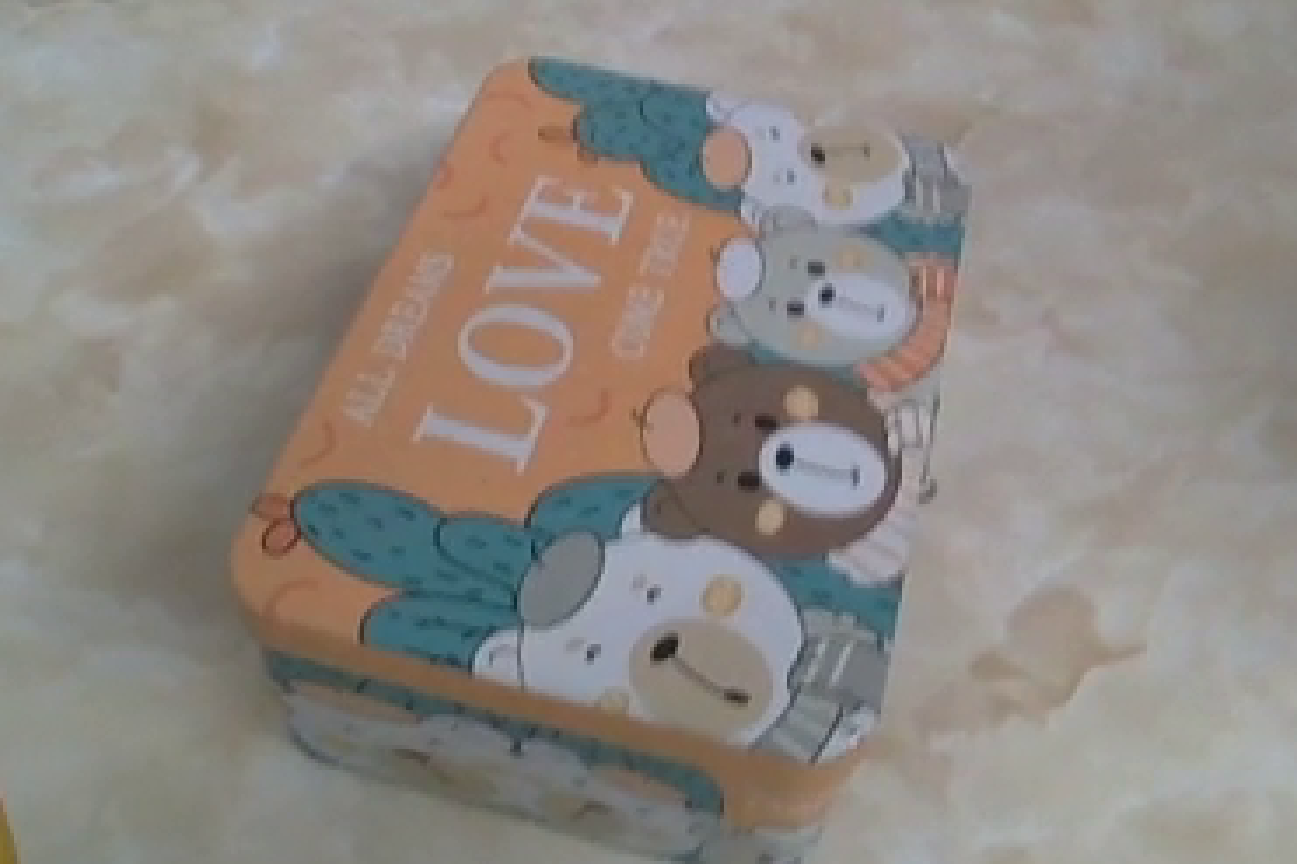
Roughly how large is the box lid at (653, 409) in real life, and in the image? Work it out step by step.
Real size ≈ 12.9 cm
Opposite edges: (344, 339), (927, 472)
Size in pixels = √((927 - 344)² + (472 - 339)²) = 598 px
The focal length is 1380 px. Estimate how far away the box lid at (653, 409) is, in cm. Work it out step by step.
Depth = focal length × real size / size in pixels = 1380 × 12.9 / 598 = 29.8 cm
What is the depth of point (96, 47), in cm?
47.1
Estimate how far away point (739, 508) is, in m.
0.280
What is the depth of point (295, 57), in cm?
47.4
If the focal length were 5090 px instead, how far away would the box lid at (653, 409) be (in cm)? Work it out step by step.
Depth = focal length × real size / size in pixels = 5090 × 12.9 / 598 = 109.8 cm
